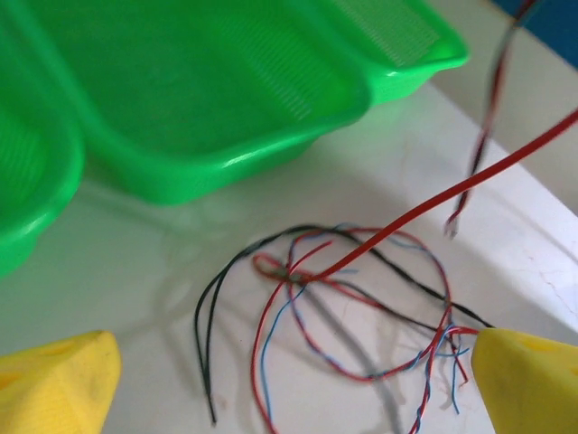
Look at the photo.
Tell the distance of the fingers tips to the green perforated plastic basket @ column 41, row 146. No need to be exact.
20 centimetres

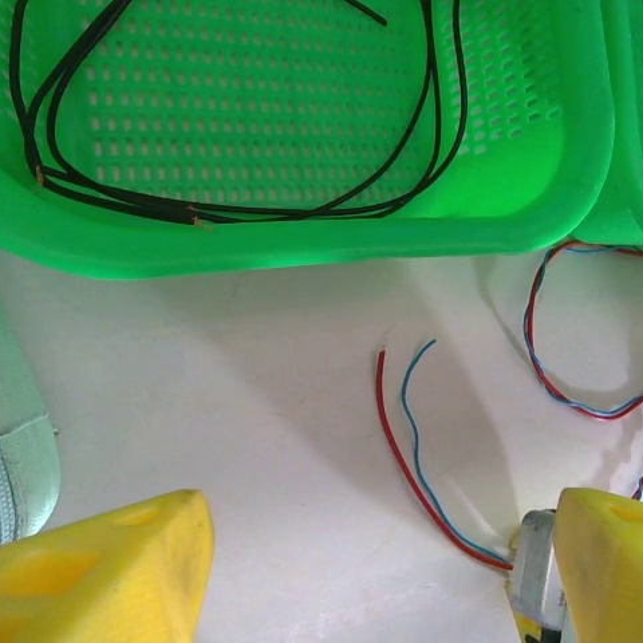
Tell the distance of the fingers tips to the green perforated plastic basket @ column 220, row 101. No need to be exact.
23 centimetres

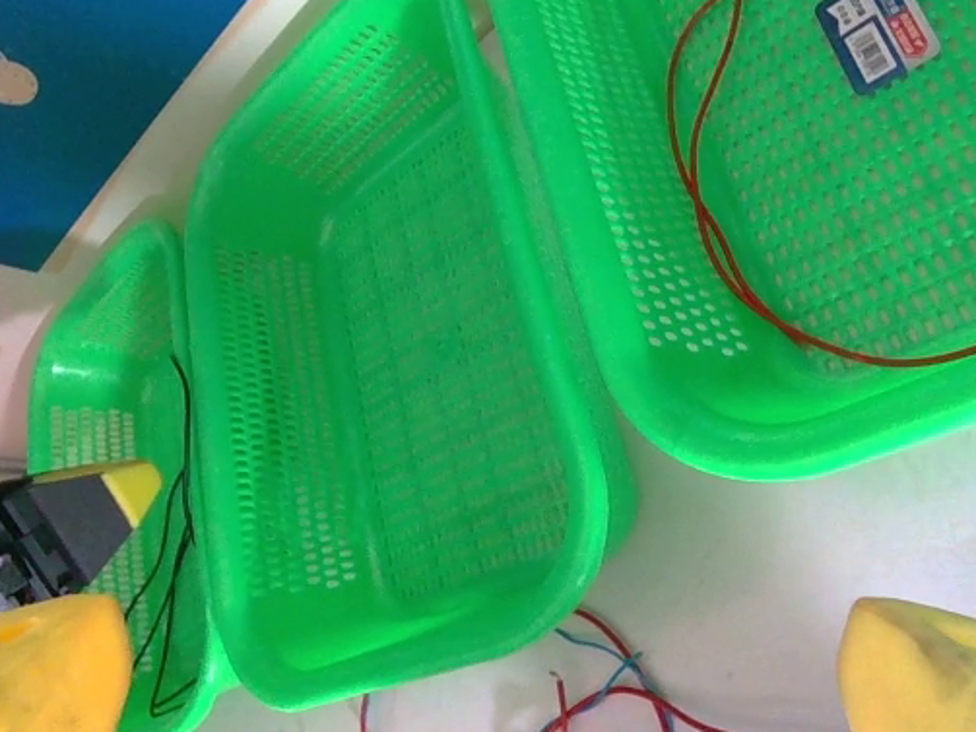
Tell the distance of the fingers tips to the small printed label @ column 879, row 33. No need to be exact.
34 centimetres

